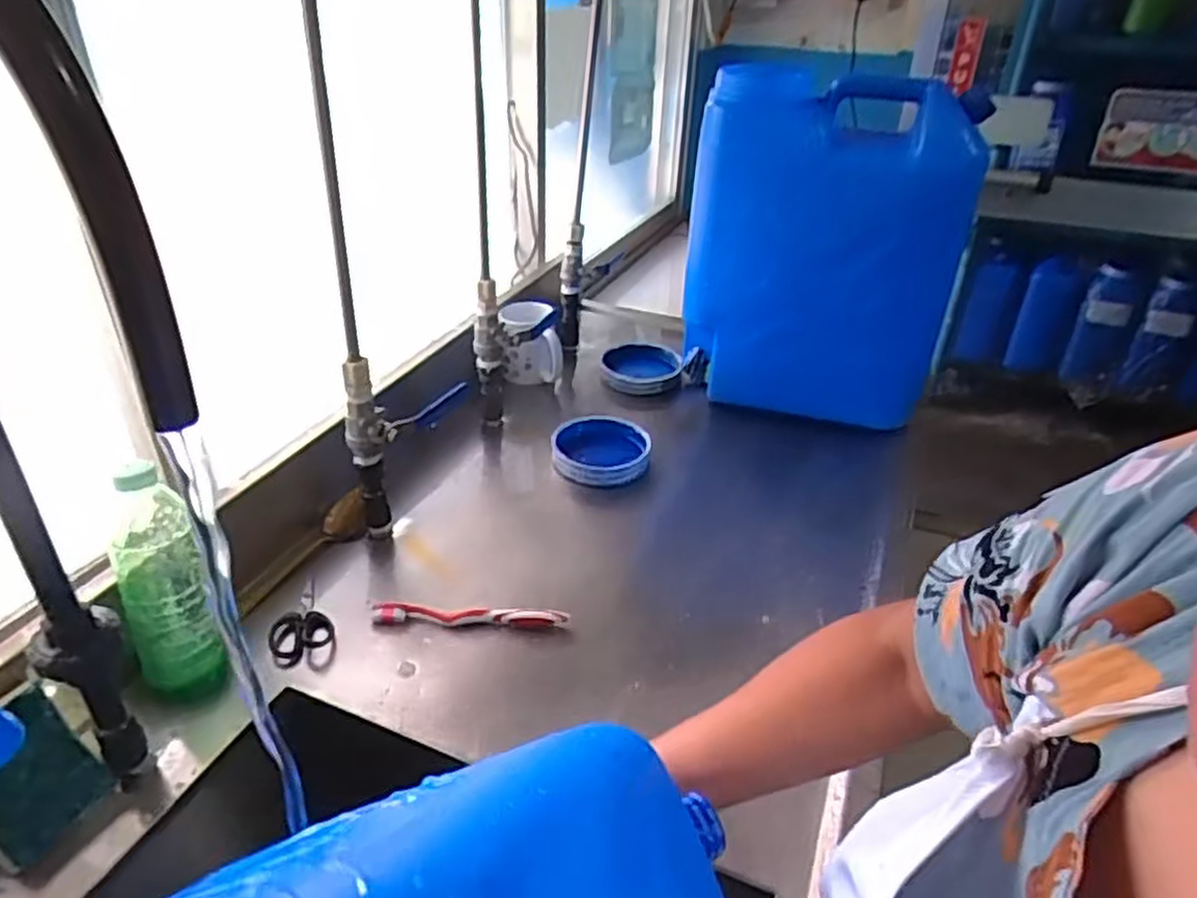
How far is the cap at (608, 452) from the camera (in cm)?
94.7
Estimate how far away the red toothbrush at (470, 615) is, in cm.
72.1
